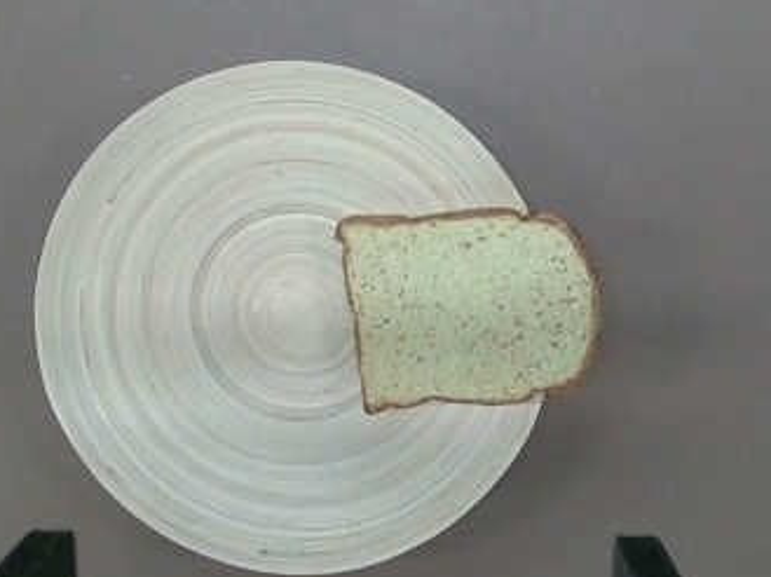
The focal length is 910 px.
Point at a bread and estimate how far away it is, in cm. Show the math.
Pixel: (474, 303)
Edge pixels: (355, 315), (598, 299)
Apparent span = √((598 − 355)² + (315 − 299)²) = 244 px
Physical span ≈ 13.4 cm
Depth = focal length × physical span / apparent span = 910 × 13.4 / 244 = 50.0 cm
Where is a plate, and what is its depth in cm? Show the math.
Pixel: (193, 315)
Edge pixels: (264, 63), (302, 573)
Apparent span = √((302 − 264)² + (573 − 63)²) = 511 px
Physical span ≈ 30.0 cm
Depth = focal length × physical span / apparent span = 910 × 30.0 / 511 = 53.4 cm
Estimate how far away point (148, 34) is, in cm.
54.5
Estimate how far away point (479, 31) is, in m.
0.542
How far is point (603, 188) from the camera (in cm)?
54.8
